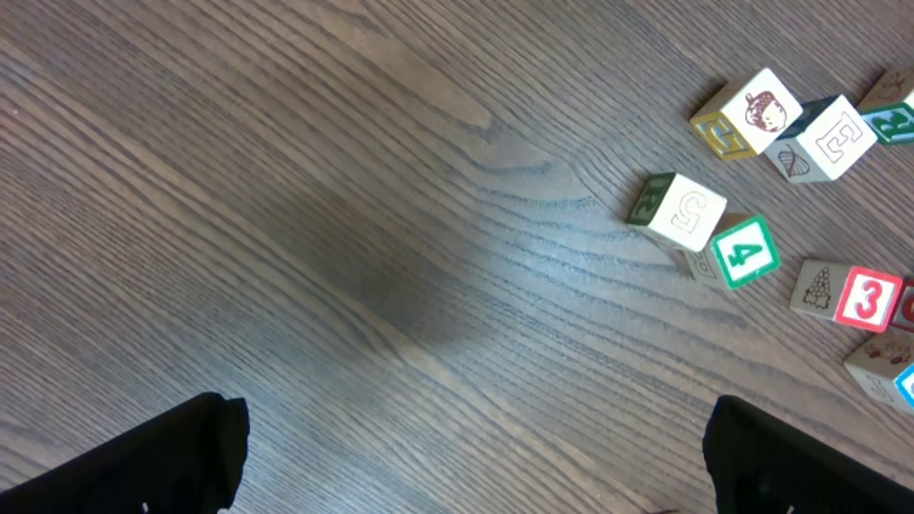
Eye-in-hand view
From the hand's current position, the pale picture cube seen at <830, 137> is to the right.
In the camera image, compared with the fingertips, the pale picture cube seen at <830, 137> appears higher.
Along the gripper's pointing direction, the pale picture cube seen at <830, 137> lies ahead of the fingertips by 15.8 cm.
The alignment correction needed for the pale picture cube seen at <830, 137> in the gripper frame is 18.3 cm to the right and 2.6 cm up.
